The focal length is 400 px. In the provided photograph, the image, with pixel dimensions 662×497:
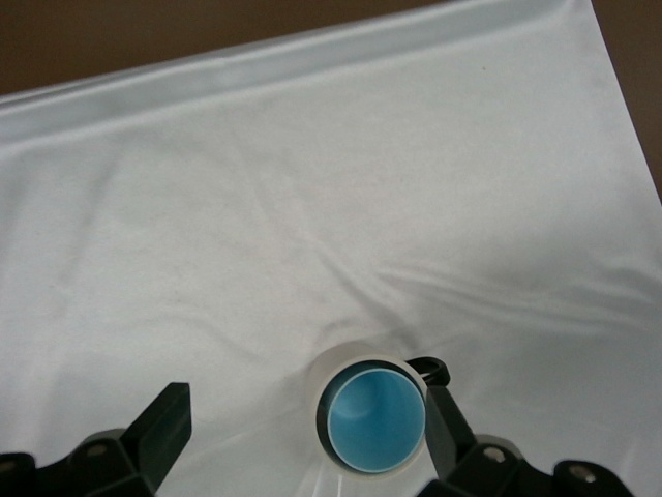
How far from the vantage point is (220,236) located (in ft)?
1.21

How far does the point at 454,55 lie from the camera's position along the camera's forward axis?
416 mm

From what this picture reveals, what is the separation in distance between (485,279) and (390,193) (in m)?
0.13

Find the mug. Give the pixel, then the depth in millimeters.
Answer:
[336, 374], 300 millimeters

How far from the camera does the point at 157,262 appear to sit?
358 millimetres

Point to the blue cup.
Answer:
(377, 422)

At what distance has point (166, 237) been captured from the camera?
361mm

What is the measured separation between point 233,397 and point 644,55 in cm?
57.4

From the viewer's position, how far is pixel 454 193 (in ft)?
1.33

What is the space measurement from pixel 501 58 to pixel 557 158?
122 mm

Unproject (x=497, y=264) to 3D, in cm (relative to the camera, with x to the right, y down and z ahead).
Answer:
(16.6, 1.2, 40.7)

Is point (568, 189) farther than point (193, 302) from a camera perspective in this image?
Yes

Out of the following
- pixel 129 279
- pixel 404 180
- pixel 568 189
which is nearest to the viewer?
pixel 129 279

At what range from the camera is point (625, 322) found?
0.42 metres

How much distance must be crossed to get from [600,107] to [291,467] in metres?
0.49

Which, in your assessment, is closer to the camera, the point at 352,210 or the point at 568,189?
the point at 352,210

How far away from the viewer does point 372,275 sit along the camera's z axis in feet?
1.27

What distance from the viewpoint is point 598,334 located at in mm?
417

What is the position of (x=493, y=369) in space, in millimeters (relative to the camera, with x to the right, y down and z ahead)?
(159, 116, 399)
